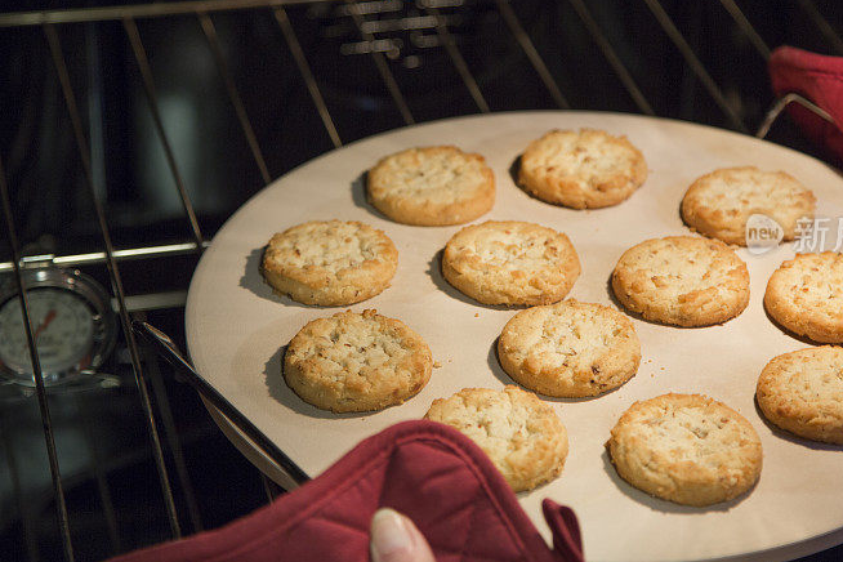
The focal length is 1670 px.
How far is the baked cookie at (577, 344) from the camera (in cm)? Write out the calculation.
Opposite edges: (495, 349), (641, 349)
Real size ≈ 6.3 cm
Size in pixels = 641 - 495 = 146 px
Distance from the camera = focal length · real size / size in pixels = 1670 · 6.3 / 146 = 72.1 cm
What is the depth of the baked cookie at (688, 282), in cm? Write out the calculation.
Opposite edges: (609, 283), (750, 283)
Real size ≈ 6.5 cm
Size in pixels = 750 - 609 = 141 px
Distance from the camera = focal length · real size / size in pixels = 1670 · 6.5 / 141 = 77.0 cm
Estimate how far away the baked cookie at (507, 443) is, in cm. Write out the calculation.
Opposite edges: (459, 390), (560, 475)
Real size ≈ 5.4 cm
Size in pixels = √((560 - 459)² + (475 - 390)²) = 132 px
Distance from the camera = focal length · real size / size in pixels = 1670 · 5.4 / 132 = 68.3 cm
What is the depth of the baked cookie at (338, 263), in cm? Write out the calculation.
Opposite edges: (260, 265), (398, 265)
Real size ≈ 6.4 cm
Size in pixels = 398 - 260 = 138 px
Distance from the camera = focal length · real size / size in pixels = 1670 · 6.4 / 138 = 77.4 cm
